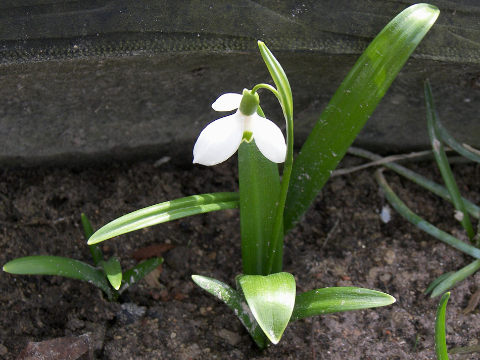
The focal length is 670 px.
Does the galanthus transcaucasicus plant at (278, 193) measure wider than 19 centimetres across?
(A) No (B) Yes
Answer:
A
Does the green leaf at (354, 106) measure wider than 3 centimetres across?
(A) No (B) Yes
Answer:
A
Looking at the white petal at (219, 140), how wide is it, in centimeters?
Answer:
1 centimetre.
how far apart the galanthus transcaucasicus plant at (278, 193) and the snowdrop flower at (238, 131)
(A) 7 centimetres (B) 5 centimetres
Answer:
B
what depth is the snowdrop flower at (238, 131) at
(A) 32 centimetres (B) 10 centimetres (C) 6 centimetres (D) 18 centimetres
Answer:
D
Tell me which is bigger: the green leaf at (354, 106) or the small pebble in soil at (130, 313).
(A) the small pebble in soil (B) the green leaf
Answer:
B
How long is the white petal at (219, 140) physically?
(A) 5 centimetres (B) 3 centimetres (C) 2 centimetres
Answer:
C
